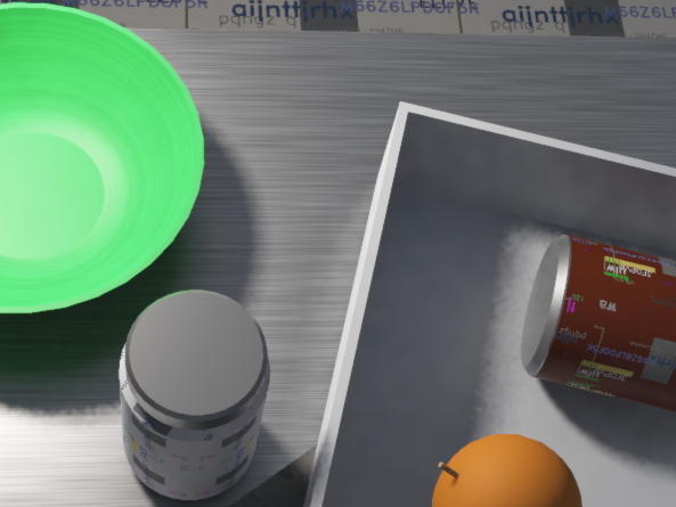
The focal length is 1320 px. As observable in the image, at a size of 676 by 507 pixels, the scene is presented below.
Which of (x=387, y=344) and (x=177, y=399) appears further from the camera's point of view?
(x=387, y=344)

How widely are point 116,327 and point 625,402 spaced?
0.27 meters

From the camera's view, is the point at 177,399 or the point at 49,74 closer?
the point at 177,399

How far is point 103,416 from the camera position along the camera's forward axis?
2.160ft

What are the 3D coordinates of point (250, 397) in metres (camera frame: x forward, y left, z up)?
(0.555, 0.037, -0.061)

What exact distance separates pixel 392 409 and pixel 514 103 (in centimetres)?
21.2

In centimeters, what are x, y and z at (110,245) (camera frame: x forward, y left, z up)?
(69.3, 12.0, 0.4)

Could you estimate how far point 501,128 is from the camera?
675mm

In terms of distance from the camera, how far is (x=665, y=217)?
70.9cm

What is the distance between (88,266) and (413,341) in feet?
0.57

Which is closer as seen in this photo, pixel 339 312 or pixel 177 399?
pixel 177 399

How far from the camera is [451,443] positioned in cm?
67.0

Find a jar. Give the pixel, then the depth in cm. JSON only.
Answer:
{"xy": [193, 393], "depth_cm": 55.1}

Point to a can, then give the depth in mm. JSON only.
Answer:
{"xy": [646, 329], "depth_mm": 635}

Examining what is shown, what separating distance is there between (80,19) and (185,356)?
0.780 feet

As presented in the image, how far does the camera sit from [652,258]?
2.168 feet

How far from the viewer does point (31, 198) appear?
705 mm

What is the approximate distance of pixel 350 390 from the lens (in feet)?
2.22

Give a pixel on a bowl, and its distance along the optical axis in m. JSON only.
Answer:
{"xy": [23, 157], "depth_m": 0.715}

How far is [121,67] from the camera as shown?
715 millimetres
